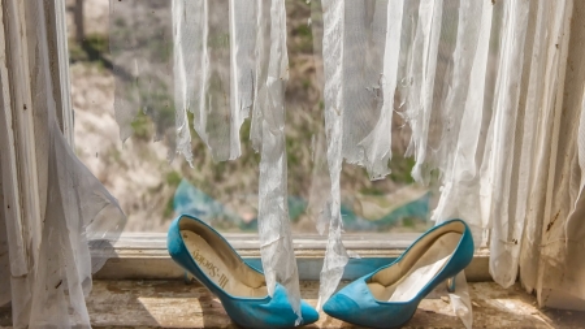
Query: What's the depth to the shoe insole located at (419, 271)?
Options: 138cm | 71cm
Result: 138cm
Query: In this picture, how far from the camera is the brand label inside shoe located at (209, 268)?
Options: 78cm | 237cm | 136cm
Result: 136cm
Query: Kindly provide the distance between the shoe insole located at (419, 271) and the brand label inside shoe located at (209, 268).
Options: 29cm | 42cm
Result: 29cm
